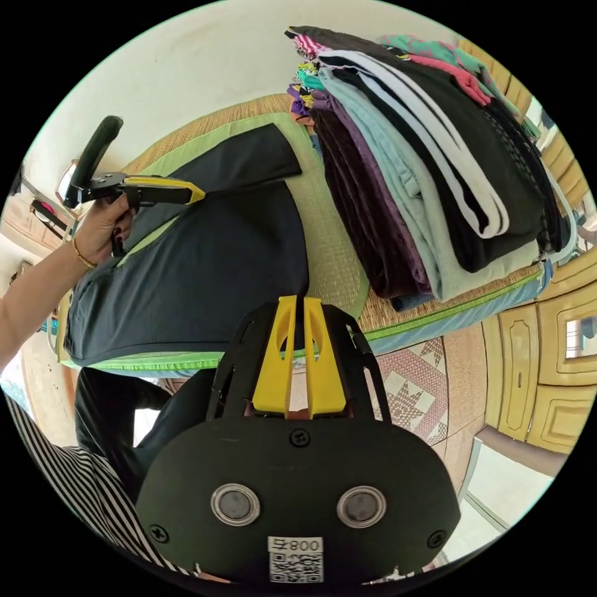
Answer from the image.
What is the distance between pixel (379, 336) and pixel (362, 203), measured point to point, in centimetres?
That's roughly 17.6 centimetres.
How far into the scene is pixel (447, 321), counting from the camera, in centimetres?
Close to 23.2 centimetres.
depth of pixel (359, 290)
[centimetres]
Its depth is about 23.8 centimetres.
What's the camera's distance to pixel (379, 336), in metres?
Roughly 0.226 metres.
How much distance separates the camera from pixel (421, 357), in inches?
Pixel (421, 357) sits about 28.8 inches away.
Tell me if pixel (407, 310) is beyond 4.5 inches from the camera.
Yes
